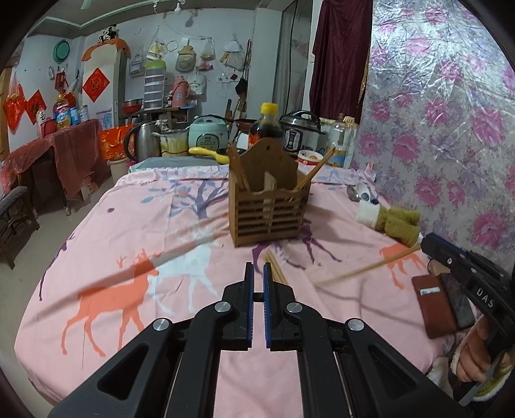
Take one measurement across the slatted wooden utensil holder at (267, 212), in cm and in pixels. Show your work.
Real size ~ 20.3 cm
Opposite edges: (268, 138), (270, 240)
Size in pixels = sqrt((270 - 268)**2 + (240 - 138)**2) = 102 px
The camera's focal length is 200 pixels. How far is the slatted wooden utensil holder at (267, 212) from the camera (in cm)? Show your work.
Distance = focal length * real size / size in pixels = 200 * 20.3 / 102 = 39.8 cm
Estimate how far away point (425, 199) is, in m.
0.48
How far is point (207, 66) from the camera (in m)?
1.83
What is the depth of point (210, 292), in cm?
28.7
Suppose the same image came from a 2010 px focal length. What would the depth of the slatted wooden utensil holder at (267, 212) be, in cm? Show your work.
Distance = focal length * real size / size in pixels = 2010 * 20.3 / 102 = 400.0 cm
